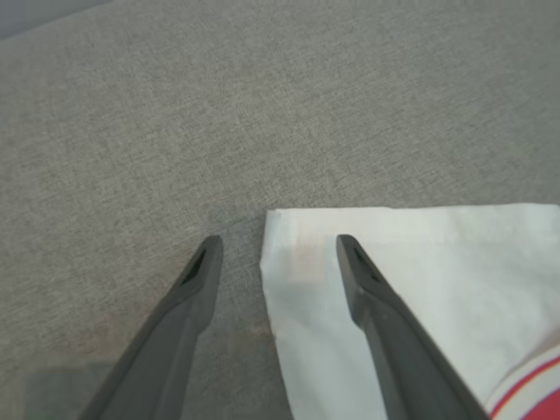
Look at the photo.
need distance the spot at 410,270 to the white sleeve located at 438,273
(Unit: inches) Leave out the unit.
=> 0.5
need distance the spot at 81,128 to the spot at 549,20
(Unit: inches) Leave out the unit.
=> 11.4
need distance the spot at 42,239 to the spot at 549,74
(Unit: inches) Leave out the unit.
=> 11.1
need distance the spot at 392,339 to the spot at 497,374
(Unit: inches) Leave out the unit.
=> 3.6
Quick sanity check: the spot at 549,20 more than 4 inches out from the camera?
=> yes
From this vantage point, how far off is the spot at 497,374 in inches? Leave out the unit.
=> 4.5
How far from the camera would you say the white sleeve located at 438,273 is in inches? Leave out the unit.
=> 4.8
